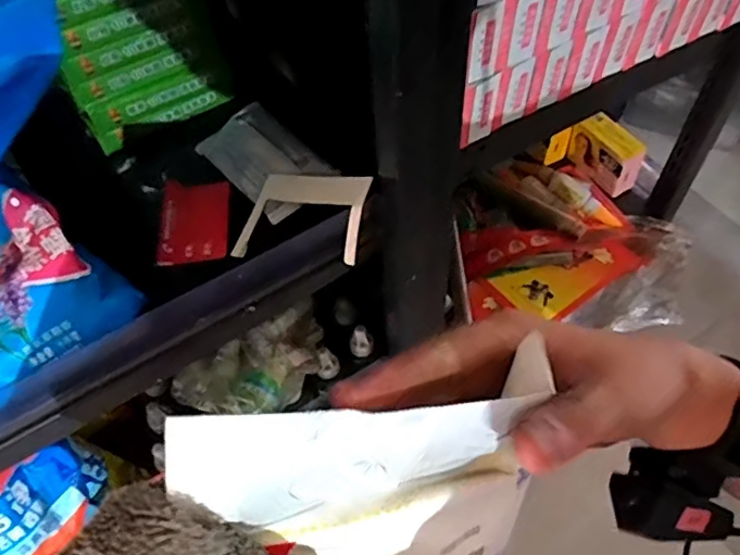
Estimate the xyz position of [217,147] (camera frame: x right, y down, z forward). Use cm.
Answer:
(-13.1, -11.2, 53.7)

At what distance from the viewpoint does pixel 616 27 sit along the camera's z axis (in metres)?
0.494

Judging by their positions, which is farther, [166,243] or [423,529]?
[166,243]

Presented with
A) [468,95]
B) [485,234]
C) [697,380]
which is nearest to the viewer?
[697,380]

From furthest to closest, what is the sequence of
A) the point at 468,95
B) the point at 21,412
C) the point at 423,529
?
1. the point at 468,95
2. the point at 21,412
3. the point at 423,529

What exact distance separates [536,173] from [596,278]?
0.169 m

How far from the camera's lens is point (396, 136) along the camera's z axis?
408 mm

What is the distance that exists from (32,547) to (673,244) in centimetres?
76.3

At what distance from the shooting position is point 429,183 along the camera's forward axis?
0.472m

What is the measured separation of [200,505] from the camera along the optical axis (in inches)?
7.86

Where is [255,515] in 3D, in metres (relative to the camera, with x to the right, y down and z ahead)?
(-0.039, 0.082, 0.212)

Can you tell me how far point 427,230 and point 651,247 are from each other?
37.4cm

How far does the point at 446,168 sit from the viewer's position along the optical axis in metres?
0.478

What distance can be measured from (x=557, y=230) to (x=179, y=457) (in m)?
0.647

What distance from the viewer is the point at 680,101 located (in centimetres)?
204.9

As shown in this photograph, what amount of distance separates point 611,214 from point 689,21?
291 mm

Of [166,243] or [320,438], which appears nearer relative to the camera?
[320,438]

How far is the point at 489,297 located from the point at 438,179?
11.38 inches

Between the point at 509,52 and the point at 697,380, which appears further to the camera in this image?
the point at 509,52

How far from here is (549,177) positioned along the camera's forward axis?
817 mm

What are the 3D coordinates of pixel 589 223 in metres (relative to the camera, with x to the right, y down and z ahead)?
(0.284, -0.070, 0.798)

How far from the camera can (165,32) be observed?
20.52 inches

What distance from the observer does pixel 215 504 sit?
0.663 ft
